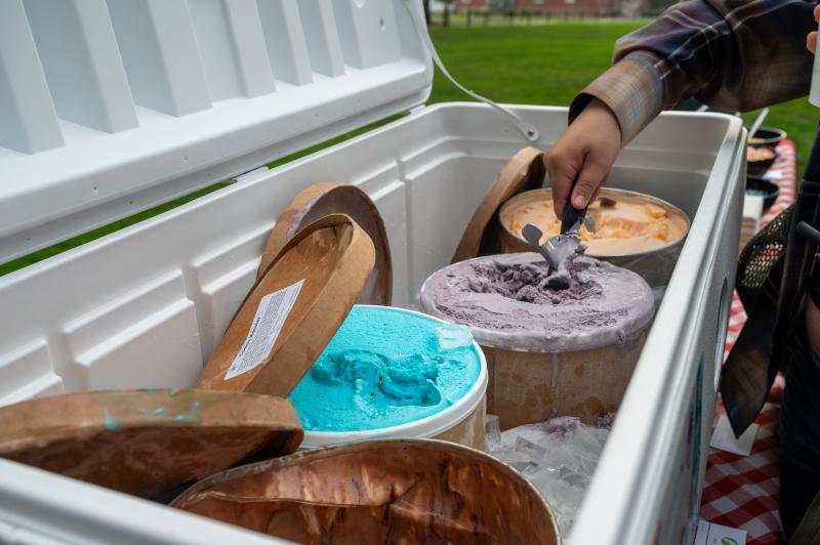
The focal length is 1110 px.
Estimate the depth separation of the orange ice cream at (x=609, y=220) relative to the ice cream tub at (x=546, y=331).
1: 15.6 centimeters 2: 31.4 centimeters
Answer: 2
Where along the depth axis is the cardboard container at (x=551, y=358), counting from the camera?
1: 65.6 centimeters 2: 116.6 centimeters 3: 36.9 centimeters
Answer: 2
camera to the cardboard tub lid at (x=292, y=308) distance pls
1: 149.5 centimeters 2: 72.4 centimeters 3: 50.4 centimeters 4: 104.0 centimeters
Answer: 4
